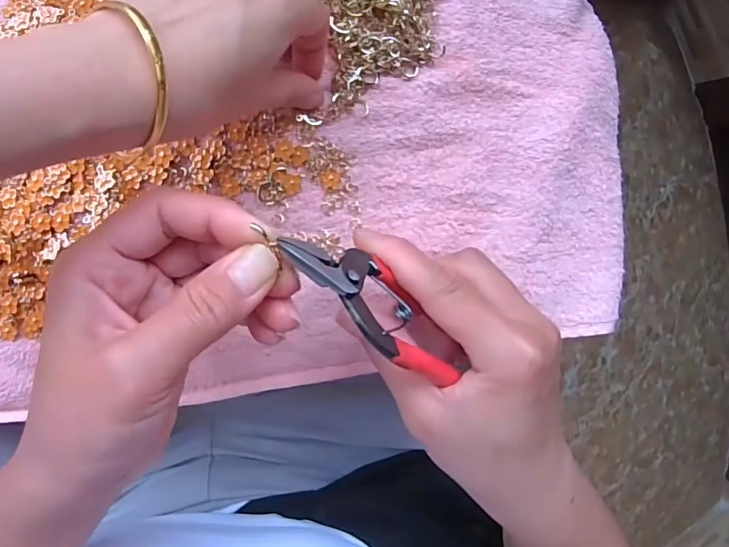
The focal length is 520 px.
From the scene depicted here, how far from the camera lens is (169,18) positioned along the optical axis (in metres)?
0.15

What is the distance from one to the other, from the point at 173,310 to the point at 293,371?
0.11 meters

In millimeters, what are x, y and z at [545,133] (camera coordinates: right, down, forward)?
(104, -76, 268)

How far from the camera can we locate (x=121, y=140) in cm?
14.0

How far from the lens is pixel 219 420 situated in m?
0.37

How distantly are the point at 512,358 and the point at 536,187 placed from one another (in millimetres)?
116

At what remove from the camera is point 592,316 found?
286mm

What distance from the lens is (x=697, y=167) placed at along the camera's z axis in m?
0.94

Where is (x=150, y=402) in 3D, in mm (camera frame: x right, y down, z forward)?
(-65, 40, 146)

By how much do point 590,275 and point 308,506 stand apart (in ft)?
0.76

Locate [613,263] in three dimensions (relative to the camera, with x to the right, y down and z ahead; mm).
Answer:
(152, -7, 286)

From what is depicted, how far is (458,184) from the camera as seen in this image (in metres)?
0.27

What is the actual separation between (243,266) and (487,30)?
200 millimetres

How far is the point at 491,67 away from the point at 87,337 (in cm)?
23.8

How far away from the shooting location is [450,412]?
0.20 m

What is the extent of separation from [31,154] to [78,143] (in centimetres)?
1.5

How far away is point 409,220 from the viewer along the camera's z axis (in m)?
0.26

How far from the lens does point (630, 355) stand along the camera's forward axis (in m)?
0.96
